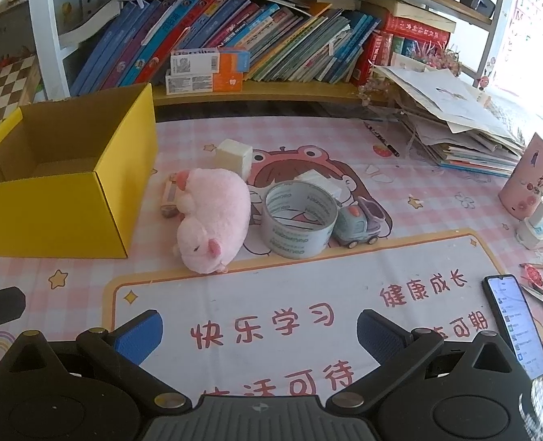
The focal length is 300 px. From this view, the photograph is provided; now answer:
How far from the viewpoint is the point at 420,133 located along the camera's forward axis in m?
0.488

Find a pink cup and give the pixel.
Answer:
(532, 182)

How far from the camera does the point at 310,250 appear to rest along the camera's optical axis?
0.315 meters

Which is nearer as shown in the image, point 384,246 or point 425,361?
point 425,361

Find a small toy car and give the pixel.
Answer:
(362,226)

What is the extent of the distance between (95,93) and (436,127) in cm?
56.8

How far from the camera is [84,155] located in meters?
0.412

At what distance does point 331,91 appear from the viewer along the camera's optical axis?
592 mm

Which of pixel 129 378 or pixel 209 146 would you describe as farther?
pixel 209 146

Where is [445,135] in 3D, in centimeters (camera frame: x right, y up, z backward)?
(31.5, 15.7, -46.8)

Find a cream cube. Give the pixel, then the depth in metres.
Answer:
(234, 157), 0.368 metres

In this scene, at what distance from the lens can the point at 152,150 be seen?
1.332ft

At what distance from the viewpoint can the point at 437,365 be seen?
7.2cm

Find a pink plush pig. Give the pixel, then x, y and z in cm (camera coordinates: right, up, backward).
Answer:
[216, 218], at (-5.1, 0.2, -27.4)

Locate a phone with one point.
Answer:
(516, 327)

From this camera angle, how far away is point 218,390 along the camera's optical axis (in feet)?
0.714

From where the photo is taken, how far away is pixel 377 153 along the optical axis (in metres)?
0.506

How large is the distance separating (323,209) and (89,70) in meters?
0.523

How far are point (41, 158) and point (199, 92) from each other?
12.20 inches

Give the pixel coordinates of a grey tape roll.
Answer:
[299, 224]

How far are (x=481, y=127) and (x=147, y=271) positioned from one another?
0.558 meters

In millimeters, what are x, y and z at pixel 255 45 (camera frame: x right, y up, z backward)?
(-29, 350, -531)

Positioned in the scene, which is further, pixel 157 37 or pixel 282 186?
pixel 157 37
